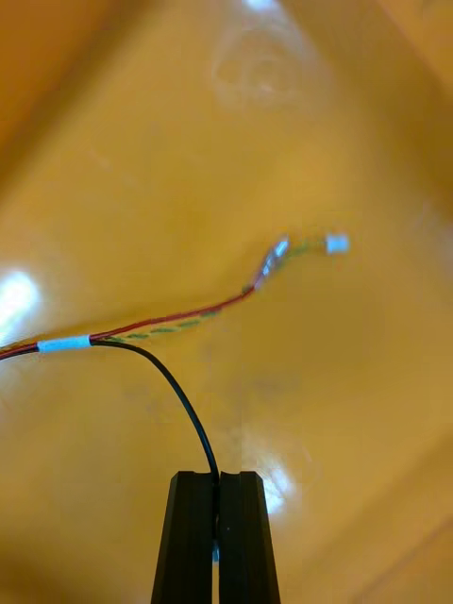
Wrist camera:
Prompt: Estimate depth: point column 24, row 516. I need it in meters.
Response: ~0.173 meters.

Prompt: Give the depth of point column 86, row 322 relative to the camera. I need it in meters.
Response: ~0.154 meters.

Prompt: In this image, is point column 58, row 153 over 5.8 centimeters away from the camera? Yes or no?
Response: Yes.

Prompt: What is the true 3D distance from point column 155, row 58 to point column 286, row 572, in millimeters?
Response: ~244 millimeters.

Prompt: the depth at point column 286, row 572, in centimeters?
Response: ~19.2 centimeters.

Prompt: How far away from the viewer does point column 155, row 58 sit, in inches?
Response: ~5.3 inches.

